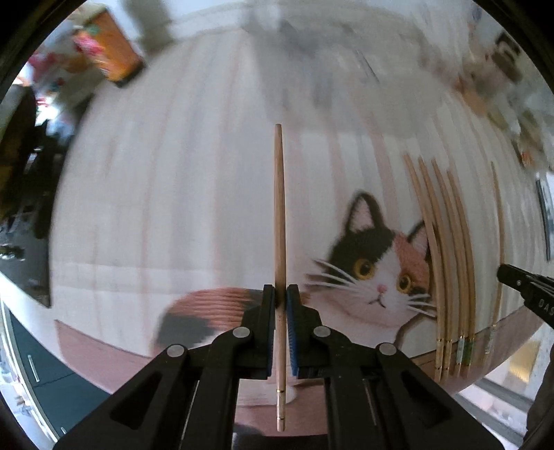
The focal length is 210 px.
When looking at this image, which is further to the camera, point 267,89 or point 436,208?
point 267,89

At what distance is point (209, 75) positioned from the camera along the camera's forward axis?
0.191 metres

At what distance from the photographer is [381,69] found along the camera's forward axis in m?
0.184

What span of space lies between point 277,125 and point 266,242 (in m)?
0.103

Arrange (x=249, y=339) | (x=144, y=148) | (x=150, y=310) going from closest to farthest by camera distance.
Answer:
1. (x=249, y=339)
2. (x=150, y=310)
3. (x=144, y=148)

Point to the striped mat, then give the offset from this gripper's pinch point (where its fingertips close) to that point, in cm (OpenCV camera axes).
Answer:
(377, 263), offset (7.5, -1.4, 1.8)

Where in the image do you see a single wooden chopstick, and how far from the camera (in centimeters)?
[280, 221], 14.3 centimeters

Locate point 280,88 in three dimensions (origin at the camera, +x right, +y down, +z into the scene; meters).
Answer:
(0.001, -0.153, 0.181)

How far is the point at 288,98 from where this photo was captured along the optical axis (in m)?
0.178

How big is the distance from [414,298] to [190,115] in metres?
0.269

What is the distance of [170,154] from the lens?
173 mm

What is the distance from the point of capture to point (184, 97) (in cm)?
18.6

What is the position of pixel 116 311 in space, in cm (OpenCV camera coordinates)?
(-15.7, 7.3, 15.1)

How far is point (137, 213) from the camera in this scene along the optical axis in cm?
16.5

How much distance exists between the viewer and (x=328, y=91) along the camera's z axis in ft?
0.584

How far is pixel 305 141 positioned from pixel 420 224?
0.401 feet

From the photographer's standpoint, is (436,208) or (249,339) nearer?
(249,339)

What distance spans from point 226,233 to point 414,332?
17.4 centimetres

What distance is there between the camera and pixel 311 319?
0.299 ft
